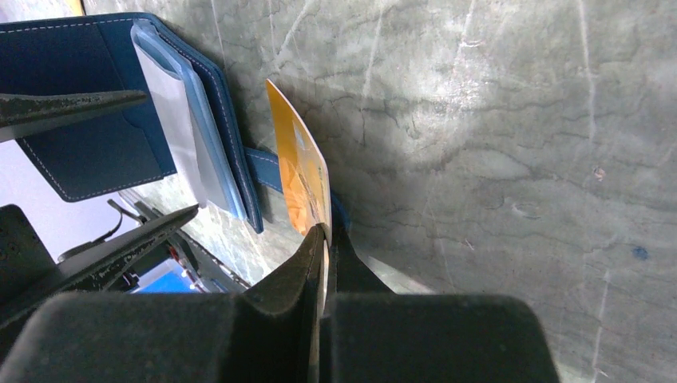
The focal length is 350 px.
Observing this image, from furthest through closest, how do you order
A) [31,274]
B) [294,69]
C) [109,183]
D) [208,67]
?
1. [109,183]
2. [31,274]
3. [208,67]
4. [294,69]

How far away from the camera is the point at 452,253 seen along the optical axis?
0.359 feet

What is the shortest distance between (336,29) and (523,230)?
0.07 metres

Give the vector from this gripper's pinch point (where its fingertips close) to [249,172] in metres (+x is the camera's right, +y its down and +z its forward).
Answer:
(-0.042, -0.027, 0.025)

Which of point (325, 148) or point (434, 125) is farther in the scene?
point (325, 148)

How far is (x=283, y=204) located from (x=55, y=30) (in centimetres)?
13.0

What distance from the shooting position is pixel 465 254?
0.346 feet

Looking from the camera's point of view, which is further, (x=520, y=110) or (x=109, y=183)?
(x=109, y=183)

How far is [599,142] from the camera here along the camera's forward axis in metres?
0.06

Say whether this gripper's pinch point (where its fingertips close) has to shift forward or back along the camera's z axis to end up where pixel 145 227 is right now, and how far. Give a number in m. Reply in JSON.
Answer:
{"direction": "forward", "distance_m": 0.027}

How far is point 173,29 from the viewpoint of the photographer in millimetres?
161

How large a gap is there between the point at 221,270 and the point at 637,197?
1.293 feet

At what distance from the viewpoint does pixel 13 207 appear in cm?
17.4

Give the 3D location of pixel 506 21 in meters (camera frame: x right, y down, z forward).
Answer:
(0.030, -0.032, 0.065)

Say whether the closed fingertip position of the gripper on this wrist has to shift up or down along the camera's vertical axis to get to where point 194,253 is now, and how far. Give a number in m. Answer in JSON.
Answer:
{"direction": "down", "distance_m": 0.067}

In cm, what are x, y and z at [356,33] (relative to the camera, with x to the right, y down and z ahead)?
(0.3, -4.1, 9.0)

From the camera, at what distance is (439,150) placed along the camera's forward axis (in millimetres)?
92

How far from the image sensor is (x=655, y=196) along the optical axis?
6.3 cm

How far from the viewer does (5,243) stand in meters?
0.16

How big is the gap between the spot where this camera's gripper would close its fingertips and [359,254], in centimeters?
1.5

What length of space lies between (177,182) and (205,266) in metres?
0.17

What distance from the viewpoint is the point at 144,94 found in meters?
0.17

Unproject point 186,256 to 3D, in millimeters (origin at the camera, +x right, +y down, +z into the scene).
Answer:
(-219, 92, 476)

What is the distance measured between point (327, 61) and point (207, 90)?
66 millimetres

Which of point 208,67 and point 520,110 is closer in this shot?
point 520,110

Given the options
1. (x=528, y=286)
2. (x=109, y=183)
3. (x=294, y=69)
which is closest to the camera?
(x=528, y=286)
